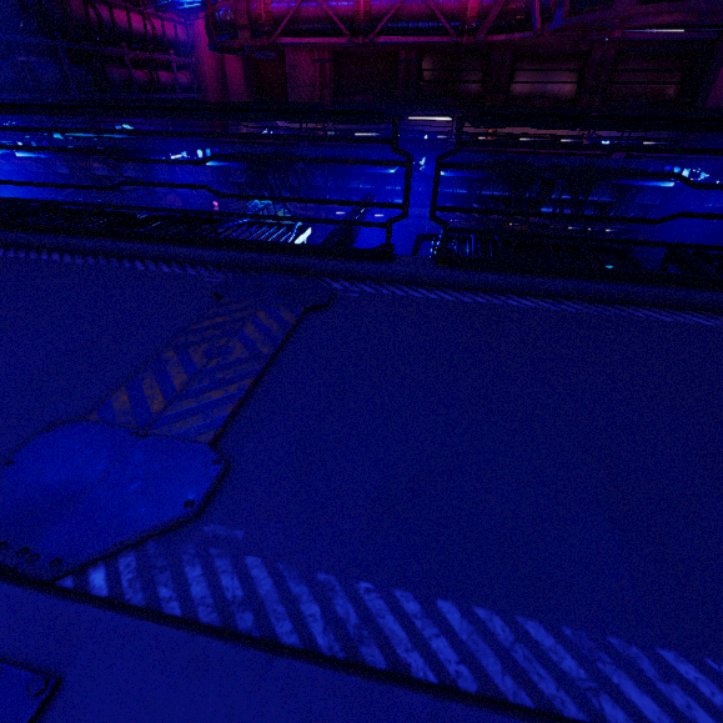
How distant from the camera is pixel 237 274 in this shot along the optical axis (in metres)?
4.11

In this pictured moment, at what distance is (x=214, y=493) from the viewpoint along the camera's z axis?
6.00 ft

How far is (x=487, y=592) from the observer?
4.91 ft

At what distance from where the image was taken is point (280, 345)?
9.56ft

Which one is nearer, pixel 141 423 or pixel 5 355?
pixel 141 423

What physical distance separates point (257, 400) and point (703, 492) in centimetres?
234

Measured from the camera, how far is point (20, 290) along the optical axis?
3656 millimetres

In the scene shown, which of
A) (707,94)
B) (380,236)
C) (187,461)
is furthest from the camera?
(380,236)

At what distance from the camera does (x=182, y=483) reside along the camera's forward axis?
6.01ft

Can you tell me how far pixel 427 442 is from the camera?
2150mm

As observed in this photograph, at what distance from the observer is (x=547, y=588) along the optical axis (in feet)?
4.98

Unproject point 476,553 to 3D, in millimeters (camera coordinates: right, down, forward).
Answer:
(467, 787, 1625)

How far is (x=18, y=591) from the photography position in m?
1.30

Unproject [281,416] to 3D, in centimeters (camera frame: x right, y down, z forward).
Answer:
(-47, 32, 229)

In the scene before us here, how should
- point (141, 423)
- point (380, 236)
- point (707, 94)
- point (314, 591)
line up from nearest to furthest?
point (314, 591), point (141, 423), point (707, 94), point (380, 236)

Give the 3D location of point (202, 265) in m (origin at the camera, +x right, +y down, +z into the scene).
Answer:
(-1.72, -1.04, 4.30)

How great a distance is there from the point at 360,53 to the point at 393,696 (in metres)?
29.1

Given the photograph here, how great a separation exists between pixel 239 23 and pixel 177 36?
1199 cm

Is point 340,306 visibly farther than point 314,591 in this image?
Yes

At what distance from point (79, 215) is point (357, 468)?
712 cm

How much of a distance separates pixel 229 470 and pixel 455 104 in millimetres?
27307

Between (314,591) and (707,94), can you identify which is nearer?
(314,591)

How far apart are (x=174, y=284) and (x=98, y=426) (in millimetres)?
2082
